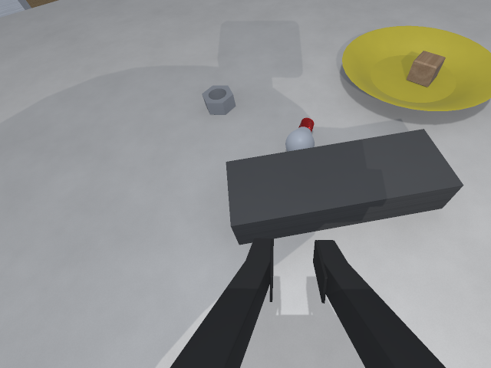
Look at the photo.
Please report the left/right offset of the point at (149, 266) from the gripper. Should be 10.8 centimeters left.
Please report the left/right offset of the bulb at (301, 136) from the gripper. Should be 1.5 centimeters right.
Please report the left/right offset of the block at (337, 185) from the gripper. Should be 3.9 centimeters right.
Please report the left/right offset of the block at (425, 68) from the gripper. Should be 15.8 centimeters right.
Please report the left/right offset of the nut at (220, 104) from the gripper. Should be 7.0 centimeters left.
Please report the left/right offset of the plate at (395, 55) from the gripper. Should be 14.9 centimeters right.
